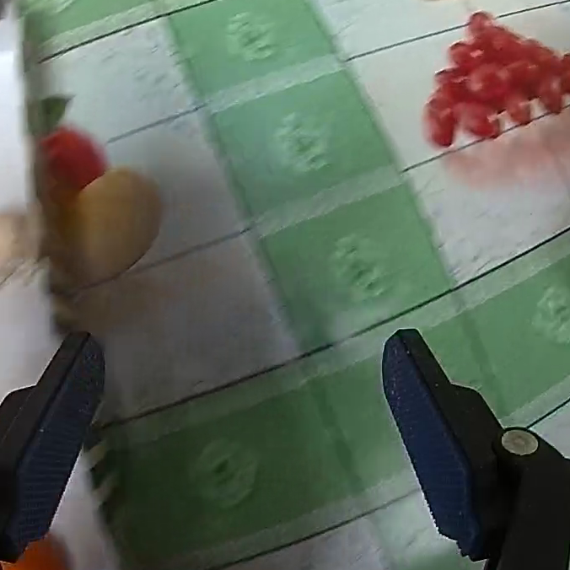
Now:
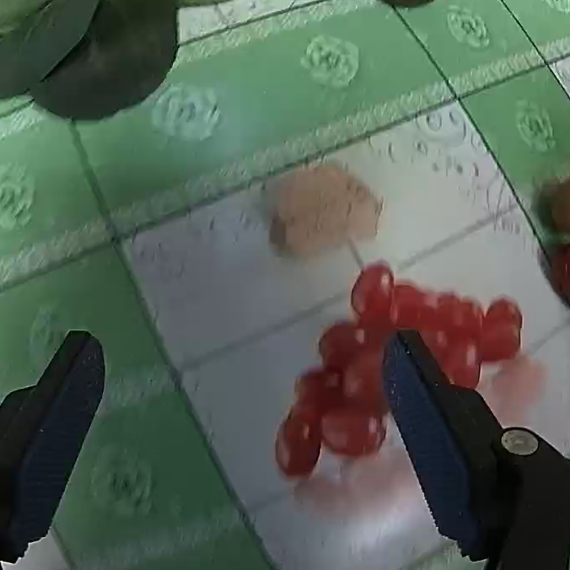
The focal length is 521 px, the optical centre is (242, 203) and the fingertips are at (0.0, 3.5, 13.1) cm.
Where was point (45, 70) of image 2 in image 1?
out of view
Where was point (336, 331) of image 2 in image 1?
[459, 47]
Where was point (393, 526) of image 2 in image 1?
[517, 203]
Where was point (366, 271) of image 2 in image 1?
[475, 15]
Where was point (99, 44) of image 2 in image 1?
out of view
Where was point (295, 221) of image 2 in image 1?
out of view
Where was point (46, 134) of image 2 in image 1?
out of view
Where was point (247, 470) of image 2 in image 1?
[403, 137]
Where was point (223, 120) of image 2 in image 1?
out of view
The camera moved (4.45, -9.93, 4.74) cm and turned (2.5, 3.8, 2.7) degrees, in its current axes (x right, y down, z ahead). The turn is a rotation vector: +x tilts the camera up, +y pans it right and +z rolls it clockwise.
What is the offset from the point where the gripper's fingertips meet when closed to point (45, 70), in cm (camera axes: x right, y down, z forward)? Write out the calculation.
Match in image 1: out of view, so can't triangulate
Depth by eye ≈ 16.9 cm
Right of the camera ≈ -6.9 cm
Down from the camera ≈ -4.7 cm
Offset = (right, down, depth) - fingertips = (-6.9, -4.7, 16.9) - (0.0, 3.5, 13.1) = (-6.9, -8.2, 3.8) cm
Between the fingers? no
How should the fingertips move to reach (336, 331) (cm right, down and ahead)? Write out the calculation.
Match in image 1: (459, 47)
Lens distortion: too large to triangulate
Depth by eye ≈ 15.6 cm
Right of the camera ≈ 2.9 cm
Down from the camera ≈ 4.0 cm
Offset = (right, down, depth) - fingertips = (2.9, 4.0, 15.6) - (0.0, 3.5, 13.1) = (2.9, 0.5, 2.5) cm
Between the fingers? no
